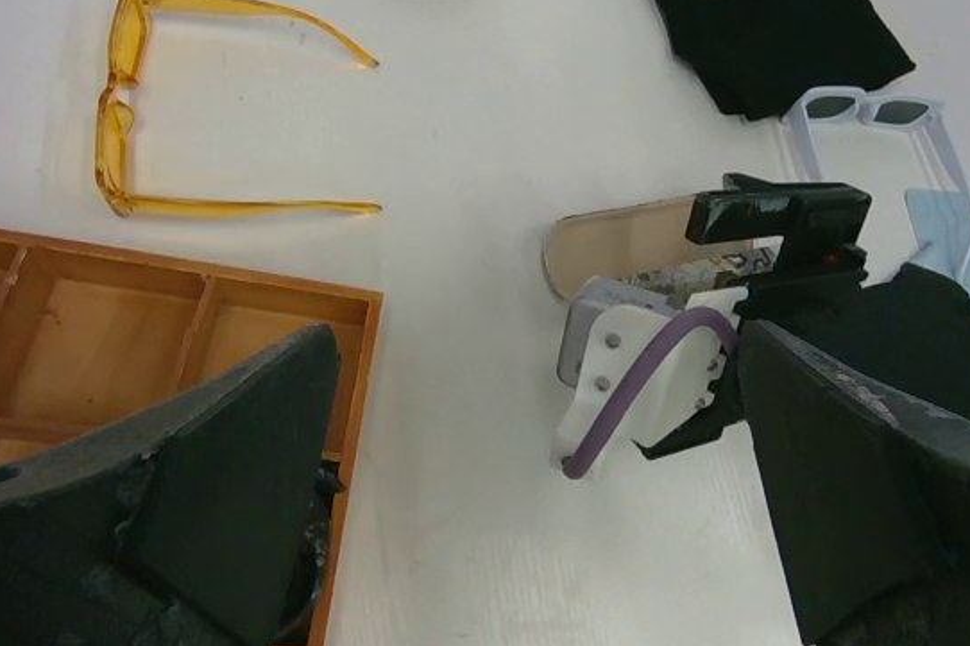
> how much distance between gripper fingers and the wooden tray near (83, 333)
325 mm, roughly.
